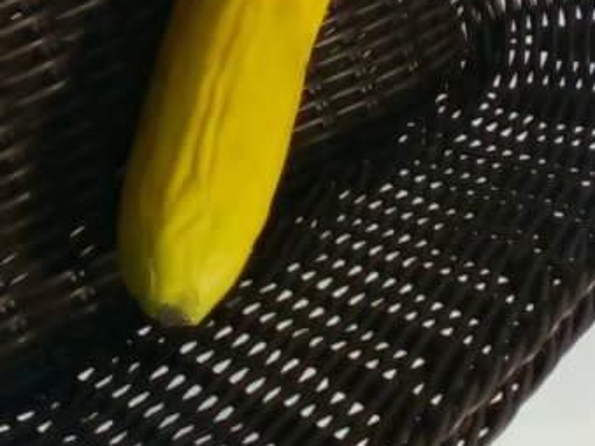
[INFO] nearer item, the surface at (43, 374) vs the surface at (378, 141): the surface at (43, 374)
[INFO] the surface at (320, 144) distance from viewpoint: 211 millimeters
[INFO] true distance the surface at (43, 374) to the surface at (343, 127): 89 millimeters
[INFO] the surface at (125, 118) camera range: 178 millimeters
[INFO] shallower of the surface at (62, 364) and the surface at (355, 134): the surface at (62, 364)
